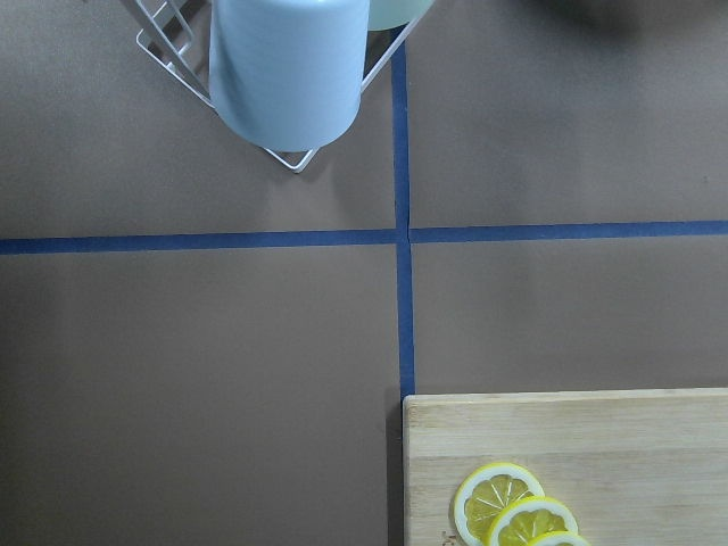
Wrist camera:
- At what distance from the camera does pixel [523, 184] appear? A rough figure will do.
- 353 millimeters
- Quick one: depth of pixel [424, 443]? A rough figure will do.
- 338 millimeters
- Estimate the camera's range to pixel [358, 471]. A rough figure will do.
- 351 millimeters
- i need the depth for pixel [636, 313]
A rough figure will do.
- 356 millimeters
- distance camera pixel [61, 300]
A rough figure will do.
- 345 millimeters
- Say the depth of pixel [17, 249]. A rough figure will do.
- 344 millimeters
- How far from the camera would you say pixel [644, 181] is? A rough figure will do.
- 355 millimeters
